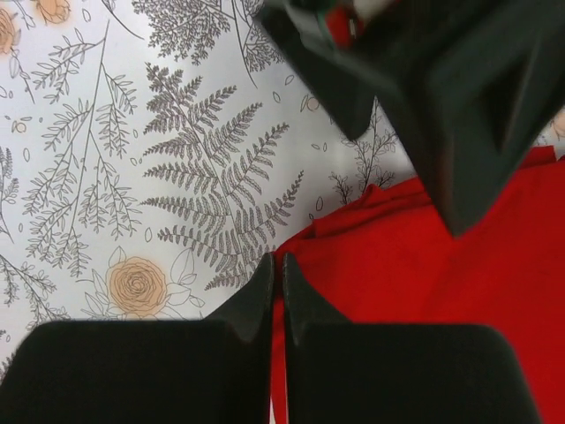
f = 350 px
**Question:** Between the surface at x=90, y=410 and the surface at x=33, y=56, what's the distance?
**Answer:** 245 mm.

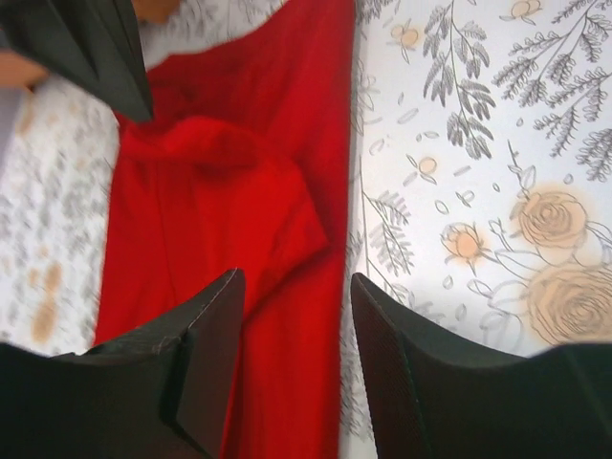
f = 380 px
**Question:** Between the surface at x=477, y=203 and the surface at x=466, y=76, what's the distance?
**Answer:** 75 mm.

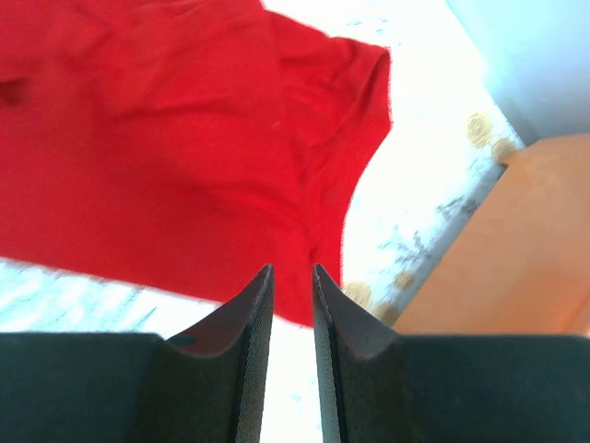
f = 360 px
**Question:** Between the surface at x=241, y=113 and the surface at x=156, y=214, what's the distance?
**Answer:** 98 mm.

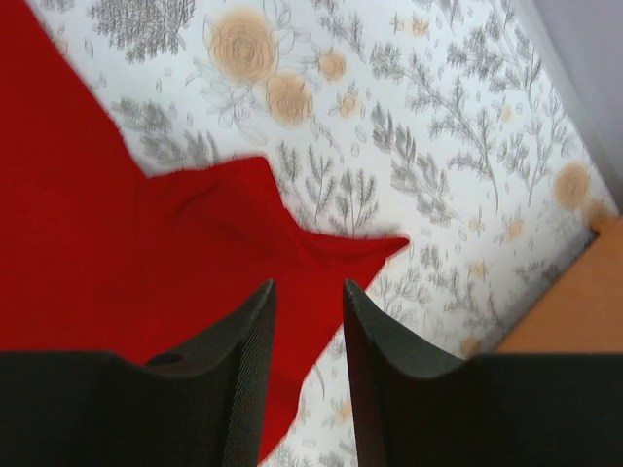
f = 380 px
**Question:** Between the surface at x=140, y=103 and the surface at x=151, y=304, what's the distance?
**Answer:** 123 mm.

